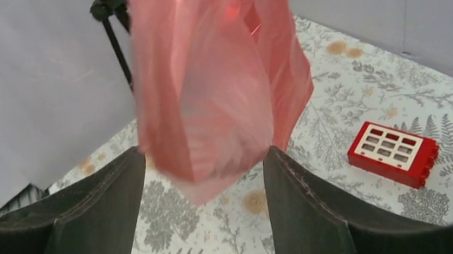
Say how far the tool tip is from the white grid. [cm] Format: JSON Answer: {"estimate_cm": 41.5}
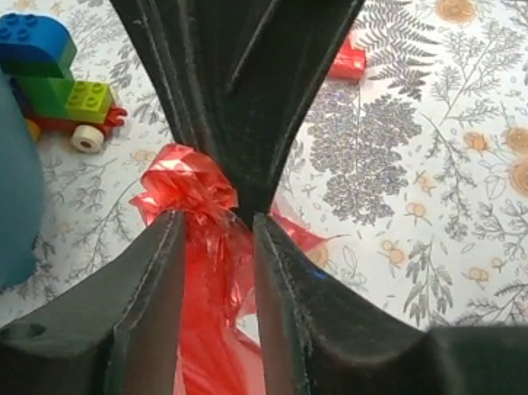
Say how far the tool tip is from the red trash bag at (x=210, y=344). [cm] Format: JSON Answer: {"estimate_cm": 3.6}
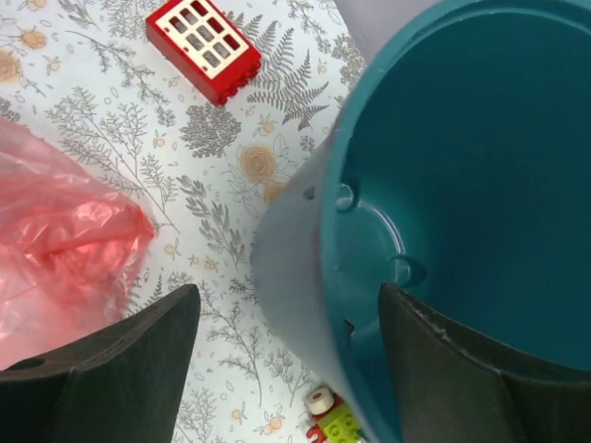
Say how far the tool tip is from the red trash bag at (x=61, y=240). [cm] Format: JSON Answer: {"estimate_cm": 25.3}
